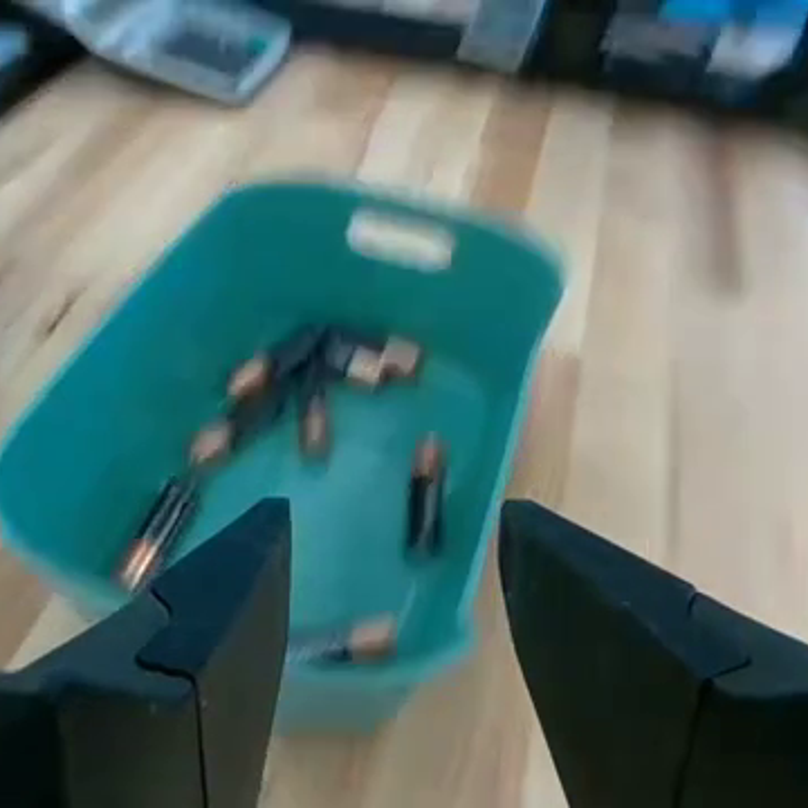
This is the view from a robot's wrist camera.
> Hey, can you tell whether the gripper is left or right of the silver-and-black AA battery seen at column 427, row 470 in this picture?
Left
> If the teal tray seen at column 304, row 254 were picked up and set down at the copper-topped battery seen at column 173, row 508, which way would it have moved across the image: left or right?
Left
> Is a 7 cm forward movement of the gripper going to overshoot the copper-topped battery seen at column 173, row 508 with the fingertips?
Nope
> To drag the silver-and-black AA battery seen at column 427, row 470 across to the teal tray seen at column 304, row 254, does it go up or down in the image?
Up
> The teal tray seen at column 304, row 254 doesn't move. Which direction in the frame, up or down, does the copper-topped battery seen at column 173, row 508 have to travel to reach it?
Up
